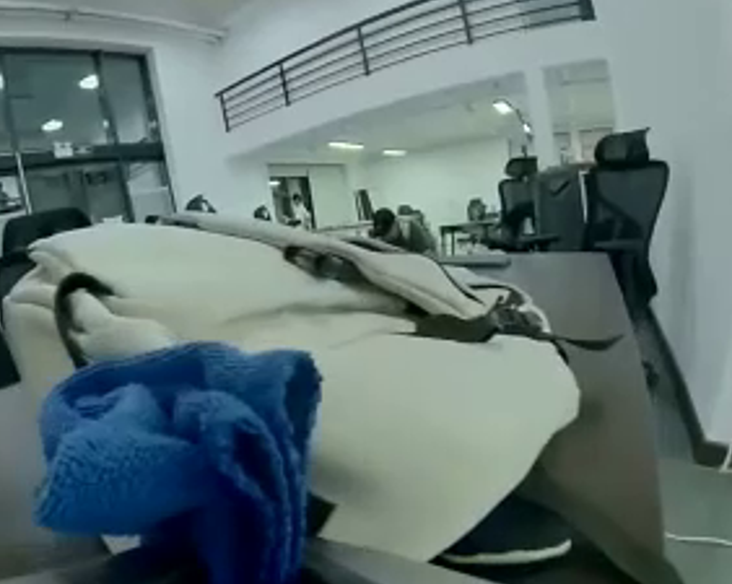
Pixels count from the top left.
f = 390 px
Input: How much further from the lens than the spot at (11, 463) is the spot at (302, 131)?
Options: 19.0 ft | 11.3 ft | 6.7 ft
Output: 19.0 ft
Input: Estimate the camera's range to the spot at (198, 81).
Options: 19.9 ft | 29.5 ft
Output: 19.9 ft
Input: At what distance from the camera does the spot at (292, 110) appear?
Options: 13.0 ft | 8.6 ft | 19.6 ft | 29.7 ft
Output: 19.6 ft
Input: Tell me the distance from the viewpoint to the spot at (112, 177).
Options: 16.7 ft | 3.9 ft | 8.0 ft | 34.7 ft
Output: 16.7 ft
